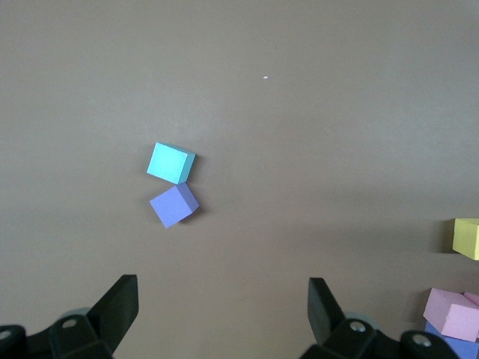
sideways offset the loose purple block at column 174, row 205 vs gripper
(Unit: cm) Just the number. Positive means left.
11.4
